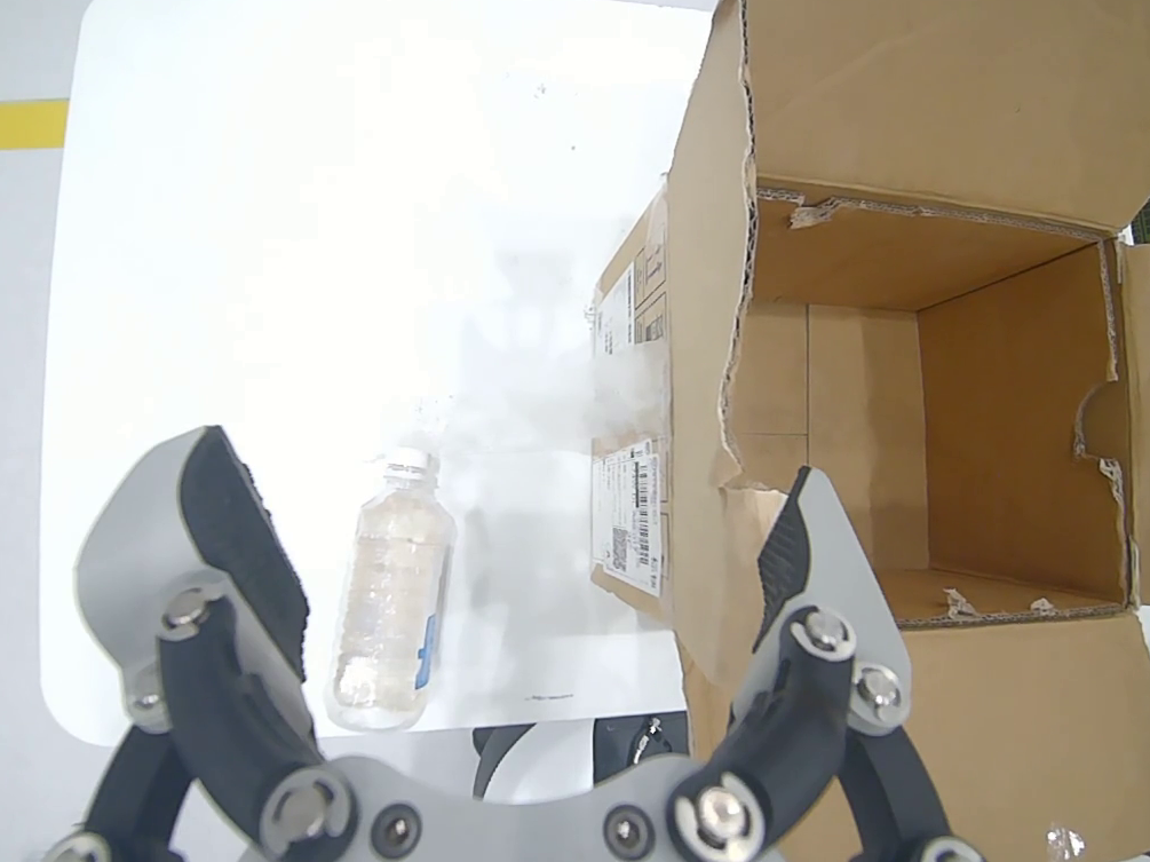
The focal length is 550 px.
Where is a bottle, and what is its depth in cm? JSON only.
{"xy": [388, 598], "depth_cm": 35.3}
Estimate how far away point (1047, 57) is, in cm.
24.7
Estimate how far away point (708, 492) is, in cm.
18.4
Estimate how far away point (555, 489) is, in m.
0.425
